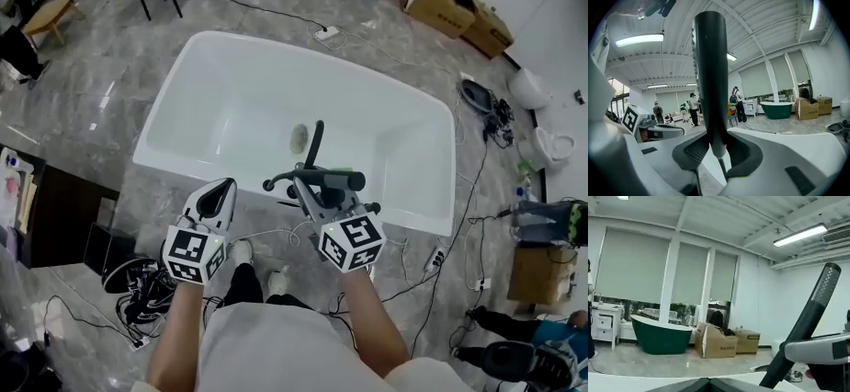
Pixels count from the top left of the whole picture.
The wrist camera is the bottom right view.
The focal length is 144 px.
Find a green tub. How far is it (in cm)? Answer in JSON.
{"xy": [661, 334], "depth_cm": 246.9}
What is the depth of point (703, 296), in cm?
346.0
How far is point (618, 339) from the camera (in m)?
2.725
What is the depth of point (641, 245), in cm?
290.9
